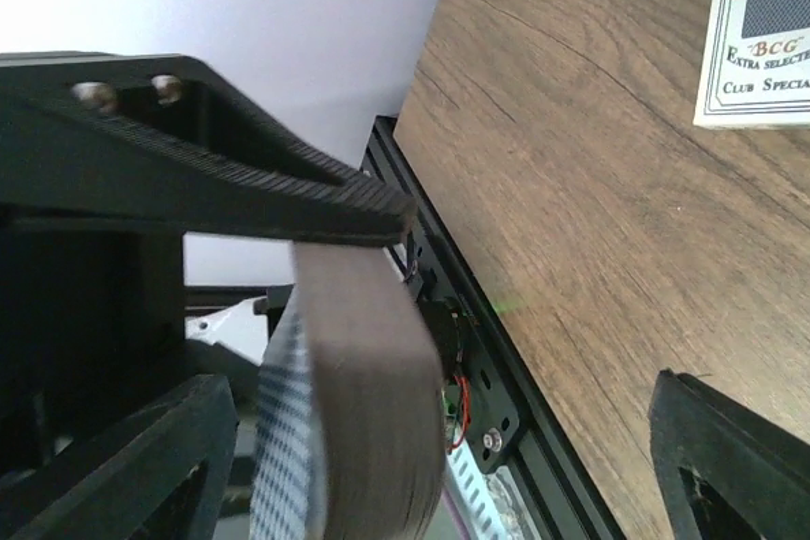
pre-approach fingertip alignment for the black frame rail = 8 centimetres to the right, 22 centimetres down
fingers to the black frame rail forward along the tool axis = 14 centimetres
